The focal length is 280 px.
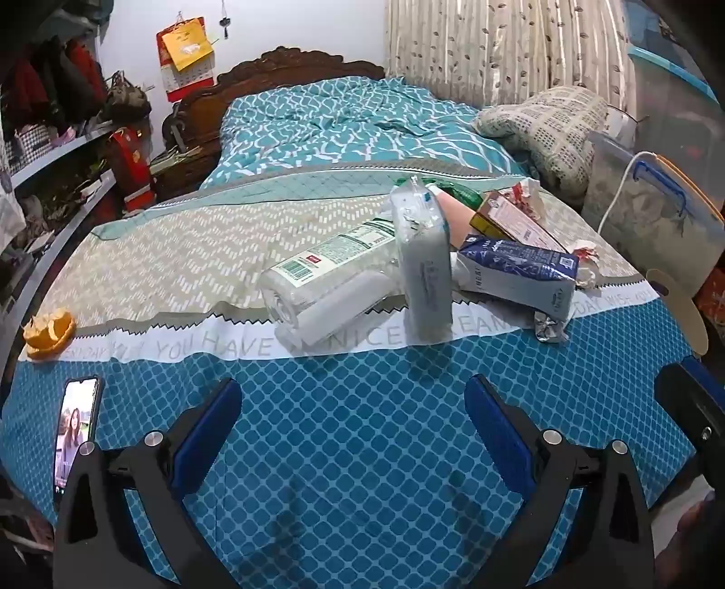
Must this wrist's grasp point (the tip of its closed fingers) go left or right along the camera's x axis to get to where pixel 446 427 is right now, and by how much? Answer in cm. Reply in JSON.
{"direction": "right", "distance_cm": 6.4}

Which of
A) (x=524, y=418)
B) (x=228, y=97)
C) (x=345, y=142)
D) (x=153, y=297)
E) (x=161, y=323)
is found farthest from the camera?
(x=228, y=97)

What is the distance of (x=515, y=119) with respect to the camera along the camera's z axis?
0.55m

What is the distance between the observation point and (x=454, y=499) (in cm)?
14.0

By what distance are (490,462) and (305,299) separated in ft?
0.57

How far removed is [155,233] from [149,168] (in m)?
1.56

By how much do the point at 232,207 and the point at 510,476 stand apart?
0.52 meters

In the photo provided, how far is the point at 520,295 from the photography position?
0.712 feet

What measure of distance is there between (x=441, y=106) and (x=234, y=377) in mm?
1755

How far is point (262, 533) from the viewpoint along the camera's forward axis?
12.8cm

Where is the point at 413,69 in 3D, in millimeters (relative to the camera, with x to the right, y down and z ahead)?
(452, -1838, 1559)

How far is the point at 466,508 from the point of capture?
0.13 metres

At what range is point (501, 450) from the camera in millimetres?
76

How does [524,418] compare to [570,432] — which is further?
[570,432]

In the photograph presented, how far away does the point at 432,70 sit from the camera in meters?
1.40

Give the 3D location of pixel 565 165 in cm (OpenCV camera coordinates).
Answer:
(53.7, -35.9, 49.5)

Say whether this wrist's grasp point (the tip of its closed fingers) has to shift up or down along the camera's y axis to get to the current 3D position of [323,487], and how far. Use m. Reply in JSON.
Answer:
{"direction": "down", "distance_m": 0.084}

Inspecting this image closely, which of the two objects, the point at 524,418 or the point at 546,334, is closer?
the point at 524,418

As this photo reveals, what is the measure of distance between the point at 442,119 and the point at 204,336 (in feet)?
3.89

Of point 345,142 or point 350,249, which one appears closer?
point 350,249

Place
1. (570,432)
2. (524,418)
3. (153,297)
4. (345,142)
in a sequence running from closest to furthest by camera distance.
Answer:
1. (524,418)
2. (570,432)
3. (153,297)
4. (345,142)

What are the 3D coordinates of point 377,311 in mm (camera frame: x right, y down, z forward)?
(20, 6, 258)

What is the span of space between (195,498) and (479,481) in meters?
0.20

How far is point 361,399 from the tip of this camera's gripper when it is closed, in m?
0.07

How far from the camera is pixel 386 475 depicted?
0.16 metres

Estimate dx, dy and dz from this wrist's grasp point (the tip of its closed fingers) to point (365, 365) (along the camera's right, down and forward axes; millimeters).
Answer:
(8, 13, 87)

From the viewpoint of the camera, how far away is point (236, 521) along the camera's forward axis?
13.2cm
